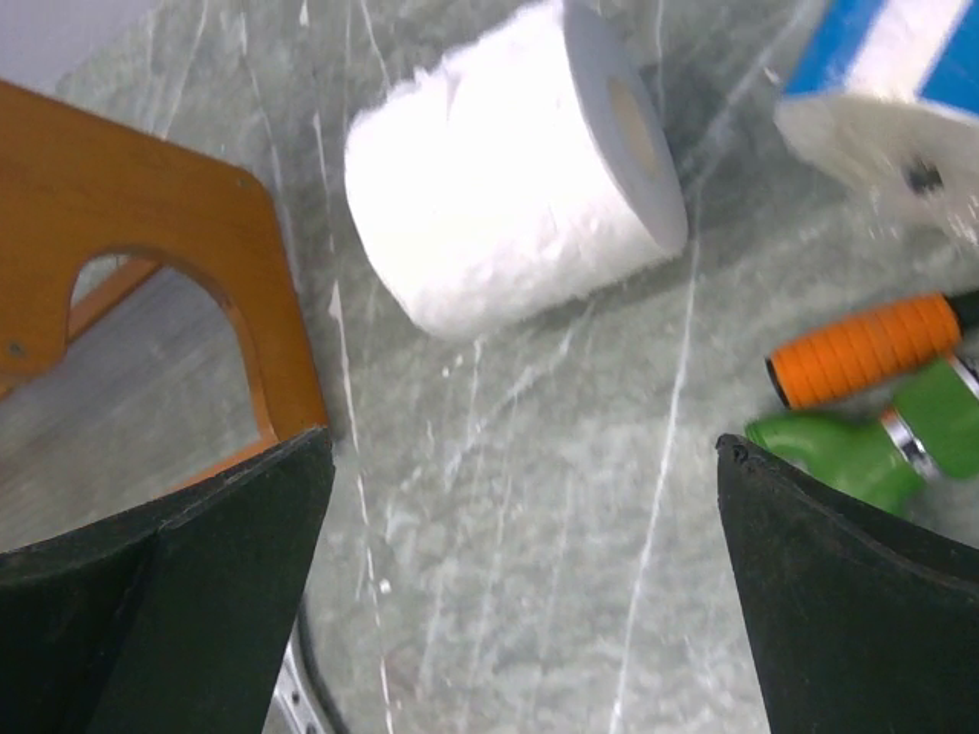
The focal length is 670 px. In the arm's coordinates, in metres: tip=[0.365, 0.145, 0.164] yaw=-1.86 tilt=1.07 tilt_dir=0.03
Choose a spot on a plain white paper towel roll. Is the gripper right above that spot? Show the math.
Plain white paper towel roll: at (516, 205)
Spot straight below the gripper: (715, 443)
Offset right in the picture ≈ -0.039 m
Offset up in the picture ≈ 0.081 m
Picture right, in the arm's axes = (cos(yaw), sin(yaw)) = (cos(-1.86), sin(-1.86)) = (-0.285, -0.958)
Picture up, in the arm's axes = (-sin(yaw), cos(yaw)) = (0.958, -0.285)
Move = offset right × picture right + offset up × picture up = -0.039 × (-0.285, -0.958) + 0.081 × (0.958, -0.285) = (0.089, 0.014) m
Goal = tip + move = (0.365, 0.145) + (0.089, 0.014) = (0.454, 0.159) m
Distance to move = √(0.089² + 0.014²) = 0.090 m
Lined up (within 0.02 m)? 0.090 ≥ 0.02, so no
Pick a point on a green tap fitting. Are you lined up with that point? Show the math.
Green tap fitting: at (944, 435)
Spot straight below the gripper: (715, 443)
Offset right in the picture ≈ 0.084 m
Offset up in the picture ≈ 0.003 m
Picture right, in the arm's axes = (cos(yaw), sin(yaw)) = (cos(-1.86), sin(-1.86)) = (-0.285, -0.958)
Picture up, in the arm's axes = (-sin(yaw), cos(yaw)) = (0.958, -0.285)
Move = offset right × picture right + offset up × picture up = 0.084 × (-0.285, -0.958) + 0.003 × (0.958, -0.285) = (-0.021, -0.081) m
Goal = tip + move = (0.365, 0.145) + (-0.021, -0.081) = (0.344, 0.064) m
Distance to move = √((-0.021)² + (-0.081)²) = 0.084 m
Lined up (within 0.02 m)? 0.084 ≥ 0.02, so no
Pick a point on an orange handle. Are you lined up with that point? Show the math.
Orange handle: at (886, 340)
Spot straight below the gripper: (715, 443)
Offset right in the picture ≈ 0.069 m
Offset up in the picture ≈ 0.036 m
Picture right, in the arm's axes = (cos(yaw), sin(yaw)) = (cos(-1.86), sin(-1.86)) = (-0.285, -0.958)
Picture up, in the arm's axes = (-sin(yaw), cos(yaw)) = (0.958, -0.285)
Move = offset right × picture right + offset up × picture up = 0.069 × (-0.285, -0.958) + 0.036 × (0.958, -0.285) = (0.015, -0.076) m
Goal = tip + move = (0.365, 0.145) + (0.015, -0.076) = (0.380, 0.069) m
Distance to move = √(0.015² + (-0.076)²) = 0.077 m
Lined up (within 0.02 m)? 0.077 ≥ 0.02, so no
